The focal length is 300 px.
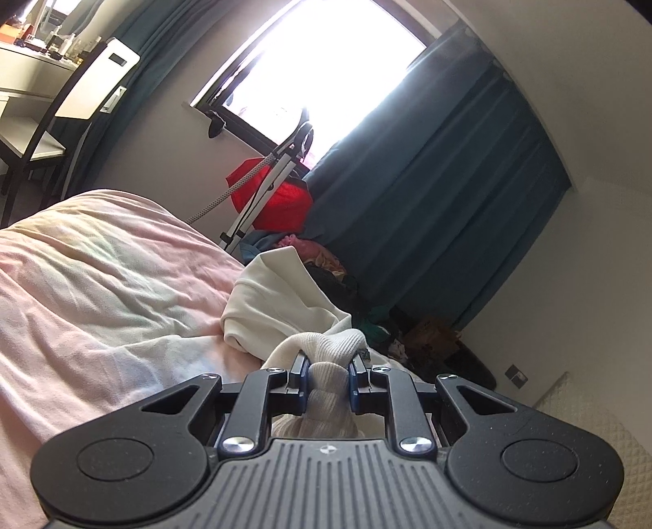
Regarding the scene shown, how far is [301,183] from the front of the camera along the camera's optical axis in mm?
1303

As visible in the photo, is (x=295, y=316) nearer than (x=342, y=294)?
Yes

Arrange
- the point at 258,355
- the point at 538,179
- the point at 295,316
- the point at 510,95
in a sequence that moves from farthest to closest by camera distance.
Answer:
the point at 538,179, the point at 510,95, the point at 295,316, the point at 258,355

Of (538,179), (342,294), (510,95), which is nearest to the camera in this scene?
(342,294)

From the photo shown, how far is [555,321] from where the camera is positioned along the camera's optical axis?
149.4 cm

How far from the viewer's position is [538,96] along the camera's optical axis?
1.339m

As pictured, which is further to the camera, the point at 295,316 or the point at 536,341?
the point at 536,341

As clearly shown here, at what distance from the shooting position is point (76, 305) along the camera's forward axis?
0.241 meters

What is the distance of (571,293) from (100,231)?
219.7 centimetres

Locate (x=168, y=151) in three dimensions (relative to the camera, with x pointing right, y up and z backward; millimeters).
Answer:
(-875, 722, -1386)

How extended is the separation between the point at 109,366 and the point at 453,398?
28.3 centimetres

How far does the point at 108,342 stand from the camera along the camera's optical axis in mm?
252

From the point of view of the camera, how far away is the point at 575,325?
1.350 metres

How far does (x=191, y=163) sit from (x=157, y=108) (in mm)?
415

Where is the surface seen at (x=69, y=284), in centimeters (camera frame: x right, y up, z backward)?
(-29.2, -0.1, -24.9)

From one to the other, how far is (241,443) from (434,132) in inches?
73.41

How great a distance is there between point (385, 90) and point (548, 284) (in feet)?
5.353

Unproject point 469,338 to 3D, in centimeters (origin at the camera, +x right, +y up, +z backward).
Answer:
(103.4, -40.5, -202.4)

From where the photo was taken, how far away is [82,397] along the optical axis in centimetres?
17.2

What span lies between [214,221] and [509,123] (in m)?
1.982

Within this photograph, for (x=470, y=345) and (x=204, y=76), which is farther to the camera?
(x=470, y=345)

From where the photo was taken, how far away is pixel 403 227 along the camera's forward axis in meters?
1.751

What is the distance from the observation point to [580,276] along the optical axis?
4.791 feet
